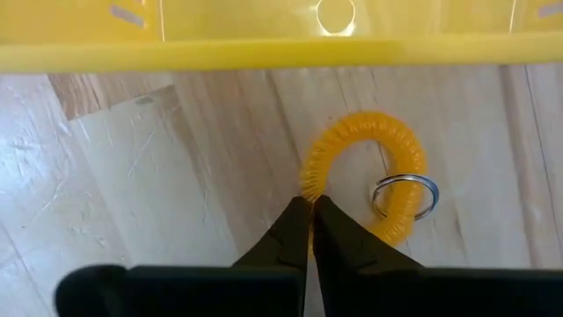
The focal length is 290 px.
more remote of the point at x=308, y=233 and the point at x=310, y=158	point at x=310, y=158
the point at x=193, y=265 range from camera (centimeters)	11.7
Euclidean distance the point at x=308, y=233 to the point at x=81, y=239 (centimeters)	9.9
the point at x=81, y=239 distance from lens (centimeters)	11.6
